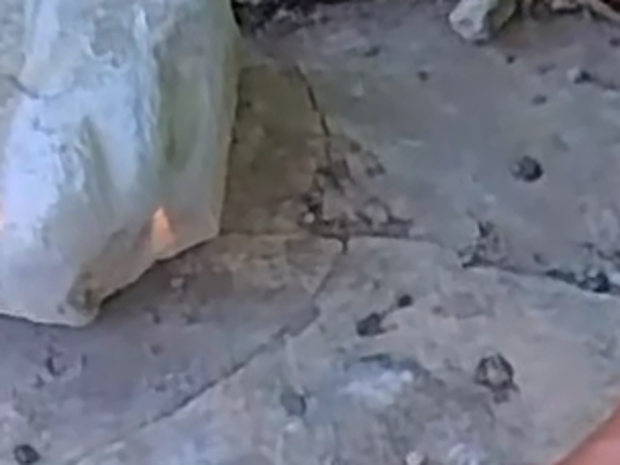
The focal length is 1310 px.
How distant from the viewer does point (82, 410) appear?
0.675 metres

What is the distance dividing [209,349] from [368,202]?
0.126 meters

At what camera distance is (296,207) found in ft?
2.439

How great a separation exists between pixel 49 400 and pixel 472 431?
216 mm

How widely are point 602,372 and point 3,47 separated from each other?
0.350m

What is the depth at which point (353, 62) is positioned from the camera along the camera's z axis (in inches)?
31.67

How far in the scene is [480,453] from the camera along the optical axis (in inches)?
25.21

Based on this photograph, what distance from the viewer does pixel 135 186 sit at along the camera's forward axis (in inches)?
25.74

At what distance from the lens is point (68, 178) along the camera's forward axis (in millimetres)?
647

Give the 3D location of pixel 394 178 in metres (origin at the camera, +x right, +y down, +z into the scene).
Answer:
(0.047, -0.031, 0.752)

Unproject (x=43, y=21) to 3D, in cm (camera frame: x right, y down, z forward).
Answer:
(-14.4, -11.4, 69.6)

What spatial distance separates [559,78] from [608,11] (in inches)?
2.63

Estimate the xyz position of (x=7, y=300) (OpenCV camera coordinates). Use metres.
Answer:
(-0.162, 0.037, 0.691)

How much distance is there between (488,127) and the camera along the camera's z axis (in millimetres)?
777

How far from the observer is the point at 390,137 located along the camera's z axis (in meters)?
0.769

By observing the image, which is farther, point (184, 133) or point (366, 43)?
point (366, 43)

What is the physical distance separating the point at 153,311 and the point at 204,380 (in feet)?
0.173

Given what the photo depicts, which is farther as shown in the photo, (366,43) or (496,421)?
(366,43)

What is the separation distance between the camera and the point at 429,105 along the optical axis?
78.6cm

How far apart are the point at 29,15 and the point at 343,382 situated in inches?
10.17
